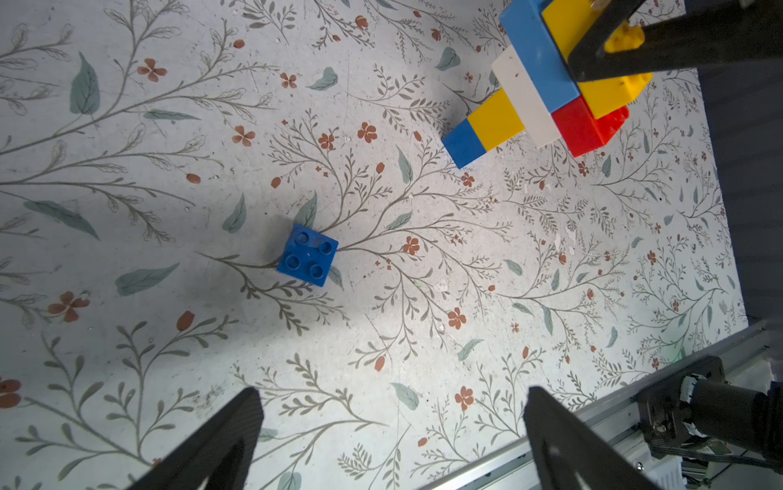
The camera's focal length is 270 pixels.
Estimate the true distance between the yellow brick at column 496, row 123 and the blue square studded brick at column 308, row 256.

~16.8 cm

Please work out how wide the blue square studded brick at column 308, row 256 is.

My estimate is 3.1 cm.

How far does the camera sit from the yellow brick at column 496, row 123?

Depth: 21.1 cm.

